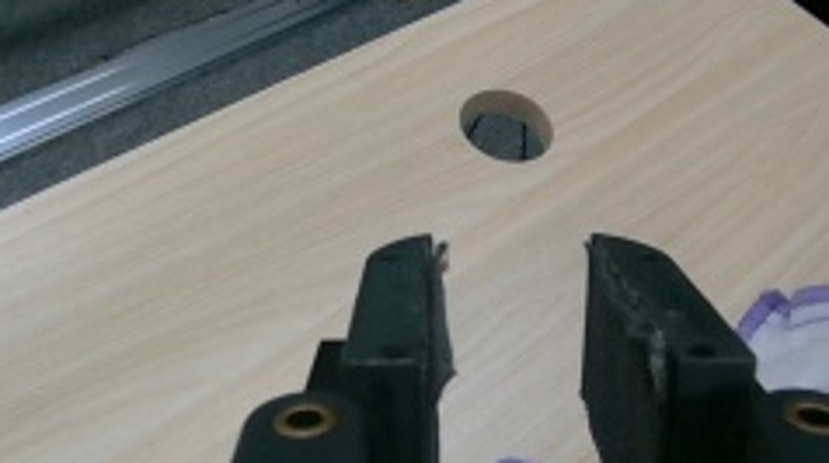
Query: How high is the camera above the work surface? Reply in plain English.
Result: The camera is at 28.0 centimeters.
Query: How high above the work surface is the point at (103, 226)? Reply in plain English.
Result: It's 0.0 centimeters up.
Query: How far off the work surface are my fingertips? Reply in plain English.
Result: The drop is 18.6 centimeters.
